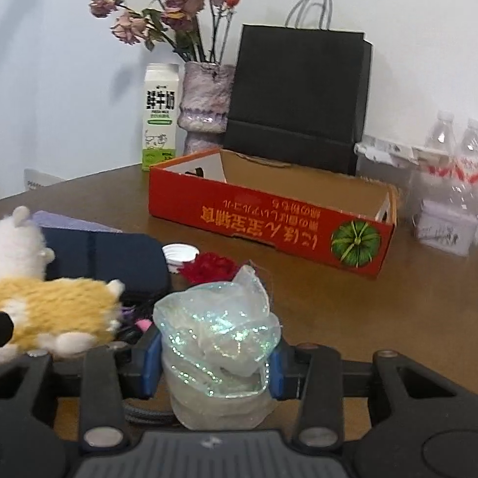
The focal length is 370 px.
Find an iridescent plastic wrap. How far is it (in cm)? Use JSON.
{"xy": [221, 331], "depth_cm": 11.4}
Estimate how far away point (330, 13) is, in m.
0.600
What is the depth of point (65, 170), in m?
1.179
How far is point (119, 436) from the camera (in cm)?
5.6
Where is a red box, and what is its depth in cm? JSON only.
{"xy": [314, 214], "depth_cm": 40.4}
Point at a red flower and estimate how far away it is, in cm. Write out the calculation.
Position in the image: (210, 267)
Opposite edges: (178, 271), (238, 264)
Size in pixels = sqrt((238 - 178)^2 + (271 - 264)^2) = 60 px
Actual size: about 5.4 cm
Distance from the camera = focal length * actual size / size in pixels = 370 * 5.4 / 60 = 33.3 cm
